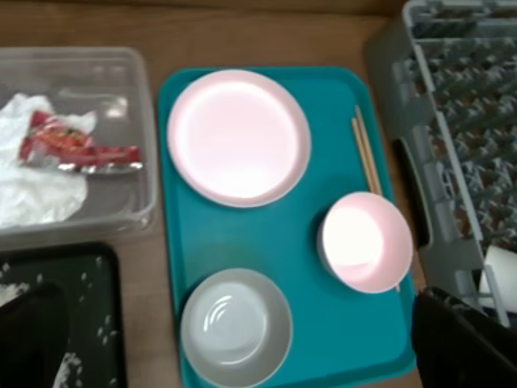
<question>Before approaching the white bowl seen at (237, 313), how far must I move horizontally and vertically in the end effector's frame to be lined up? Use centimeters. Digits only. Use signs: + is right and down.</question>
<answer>[-0.7, 31.3]</answer>
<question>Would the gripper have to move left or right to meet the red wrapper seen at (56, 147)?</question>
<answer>left</answer>
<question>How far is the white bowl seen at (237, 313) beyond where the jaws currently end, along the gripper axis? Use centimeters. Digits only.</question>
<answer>29.1</answer>
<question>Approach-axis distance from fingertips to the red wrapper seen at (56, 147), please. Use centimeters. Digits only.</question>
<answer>36.2</answer>
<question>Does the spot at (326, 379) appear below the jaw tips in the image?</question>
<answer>yes</answer>
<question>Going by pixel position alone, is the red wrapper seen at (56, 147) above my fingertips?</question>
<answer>yes</answer>
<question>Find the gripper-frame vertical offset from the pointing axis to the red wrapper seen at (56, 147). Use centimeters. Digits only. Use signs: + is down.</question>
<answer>13.3</answer>
